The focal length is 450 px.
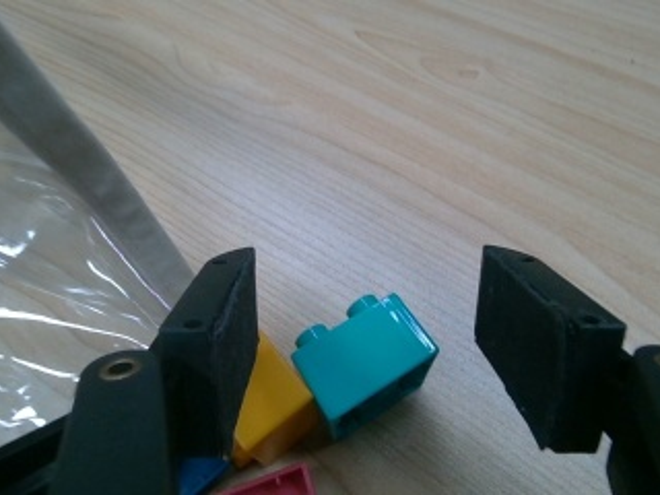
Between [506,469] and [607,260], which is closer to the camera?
[506,469]

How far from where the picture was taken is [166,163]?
185 millimetres

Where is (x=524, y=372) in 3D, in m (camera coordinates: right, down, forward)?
(0.035, 0.022, 0.080)

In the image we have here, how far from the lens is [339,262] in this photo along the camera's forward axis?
15.7 centimetres

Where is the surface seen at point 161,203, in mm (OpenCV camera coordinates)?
(-66, -17, 175)

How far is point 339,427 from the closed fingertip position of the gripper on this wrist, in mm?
39

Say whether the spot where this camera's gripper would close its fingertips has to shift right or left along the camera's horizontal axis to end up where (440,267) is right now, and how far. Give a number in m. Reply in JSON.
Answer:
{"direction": "right", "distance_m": 0.029}

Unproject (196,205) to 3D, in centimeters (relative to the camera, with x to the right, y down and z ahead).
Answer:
(-5.2, -1.6, 17.4)

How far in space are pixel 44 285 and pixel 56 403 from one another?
44 millimetres

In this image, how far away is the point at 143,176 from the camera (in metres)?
0.182

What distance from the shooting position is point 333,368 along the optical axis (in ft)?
0.347

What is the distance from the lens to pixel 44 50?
0.756ft

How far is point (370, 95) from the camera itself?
0.660 ft

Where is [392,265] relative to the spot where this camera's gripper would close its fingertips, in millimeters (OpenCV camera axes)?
(13, 0, 43)

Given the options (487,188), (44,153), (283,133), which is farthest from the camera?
(283,133)

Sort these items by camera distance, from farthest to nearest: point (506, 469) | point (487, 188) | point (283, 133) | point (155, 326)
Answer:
point (283, 133), point (487, 188), point (155, 326), point (506, 469)

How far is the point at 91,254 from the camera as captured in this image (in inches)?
6.37

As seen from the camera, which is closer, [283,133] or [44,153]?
[44,153]

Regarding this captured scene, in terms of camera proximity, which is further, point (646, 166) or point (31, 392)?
point (646, 166)

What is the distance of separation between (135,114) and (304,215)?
3.87 inches

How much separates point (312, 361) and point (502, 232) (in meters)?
0.092

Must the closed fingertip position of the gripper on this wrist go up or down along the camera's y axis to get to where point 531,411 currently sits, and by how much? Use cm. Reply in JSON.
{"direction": "down", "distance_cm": 2.2}

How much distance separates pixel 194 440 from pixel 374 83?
177 millimetres

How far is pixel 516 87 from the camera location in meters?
0.201

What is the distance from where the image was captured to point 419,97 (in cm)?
19.9

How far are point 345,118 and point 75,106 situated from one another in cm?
12.6
